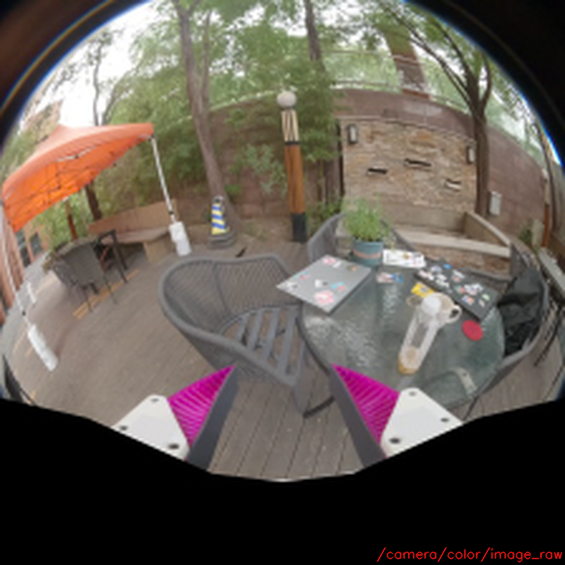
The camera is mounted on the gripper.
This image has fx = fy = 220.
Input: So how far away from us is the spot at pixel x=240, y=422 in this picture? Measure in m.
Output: 1.1
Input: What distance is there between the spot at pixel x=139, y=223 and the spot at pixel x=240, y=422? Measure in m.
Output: 3.6
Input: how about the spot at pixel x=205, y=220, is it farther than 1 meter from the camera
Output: yes
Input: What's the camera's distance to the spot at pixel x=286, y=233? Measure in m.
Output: 3.3
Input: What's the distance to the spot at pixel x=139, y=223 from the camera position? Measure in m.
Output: 3.1
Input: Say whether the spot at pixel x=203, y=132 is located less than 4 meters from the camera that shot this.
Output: yes
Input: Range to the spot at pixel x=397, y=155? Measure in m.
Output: 2.6
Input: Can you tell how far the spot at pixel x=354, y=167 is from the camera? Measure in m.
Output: 3.0
